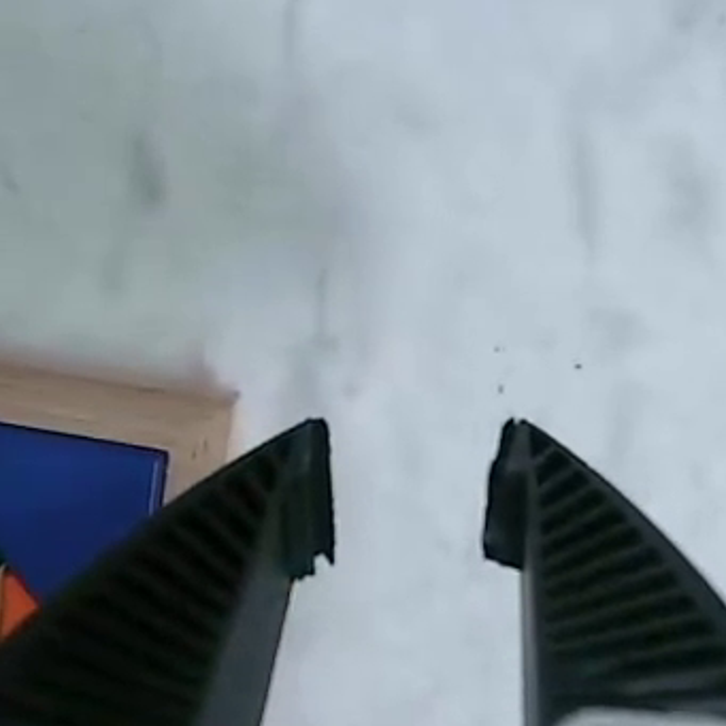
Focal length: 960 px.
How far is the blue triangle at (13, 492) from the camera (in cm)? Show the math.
Actual size ≈ 2.4 cm
Opposite edges: (2, 561), (24, 428)
Apparent size = √((24 - 2)² + (561 - 428)²) = 135 px
Depth = focal length × actual size / apparent size = 960 × 2.4 / 135 = 17.1 cm
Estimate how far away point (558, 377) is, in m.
0.171
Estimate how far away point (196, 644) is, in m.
0.093
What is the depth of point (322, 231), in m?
0.167
